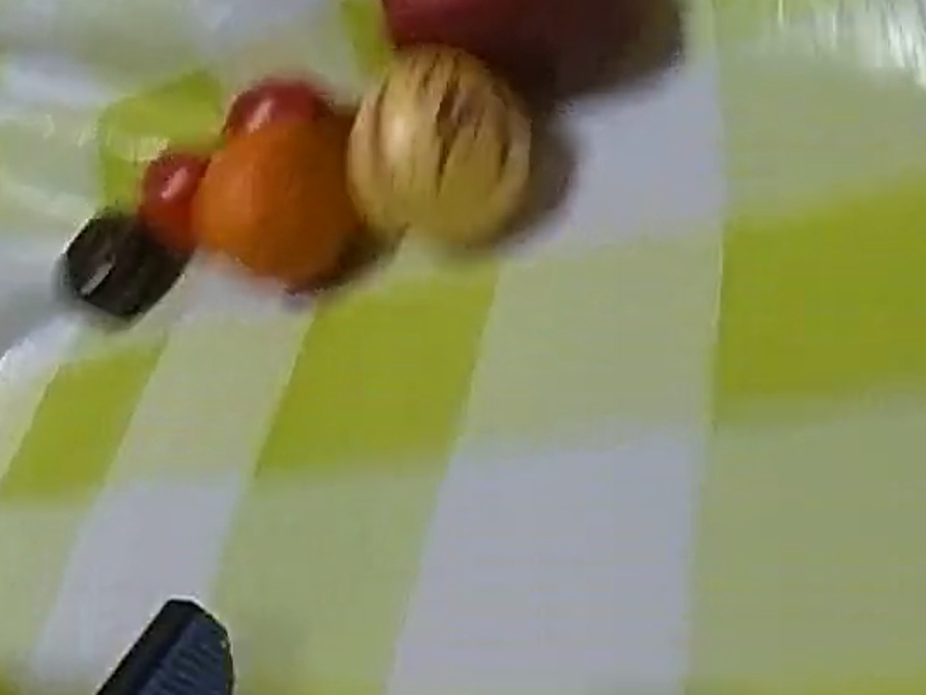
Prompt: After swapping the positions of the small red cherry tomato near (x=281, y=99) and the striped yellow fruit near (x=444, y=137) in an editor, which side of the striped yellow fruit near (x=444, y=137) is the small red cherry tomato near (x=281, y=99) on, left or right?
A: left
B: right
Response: B

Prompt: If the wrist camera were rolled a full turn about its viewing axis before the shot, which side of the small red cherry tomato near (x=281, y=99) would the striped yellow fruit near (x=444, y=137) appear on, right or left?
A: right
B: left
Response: A

